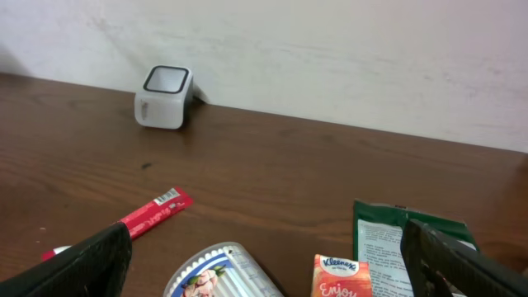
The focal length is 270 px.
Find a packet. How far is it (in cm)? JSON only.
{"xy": [341, 275], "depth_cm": 23.8}
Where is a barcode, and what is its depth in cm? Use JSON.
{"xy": [171, 194], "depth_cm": 33.9}
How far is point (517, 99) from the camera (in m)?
0.546
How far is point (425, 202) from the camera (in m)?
0.401
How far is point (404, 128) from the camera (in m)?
0.605
